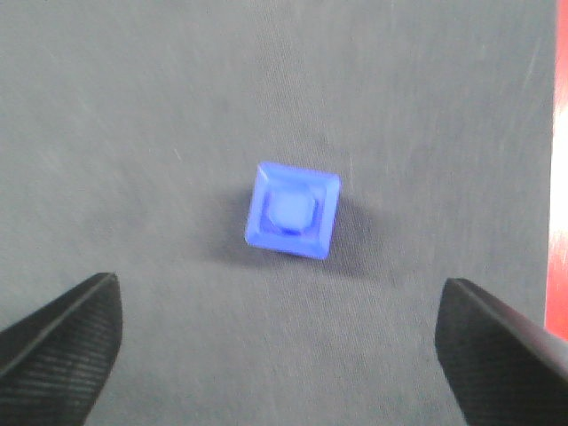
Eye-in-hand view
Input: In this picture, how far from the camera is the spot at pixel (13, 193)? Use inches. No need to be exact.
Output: 13 in.
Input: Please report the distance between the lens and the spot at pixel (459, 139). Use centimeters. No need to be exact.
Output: 31 cm.
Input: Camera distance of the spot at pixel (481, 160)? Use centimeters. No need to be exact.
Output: 31 cm.
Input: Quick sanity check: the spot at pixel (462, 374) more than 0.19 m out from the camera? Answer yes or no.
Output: No.
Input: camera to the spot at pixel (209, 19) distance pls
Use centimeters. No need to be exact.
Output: 34 cm.
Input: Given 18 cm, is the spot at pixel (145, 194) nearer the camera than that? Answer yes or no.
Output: No.
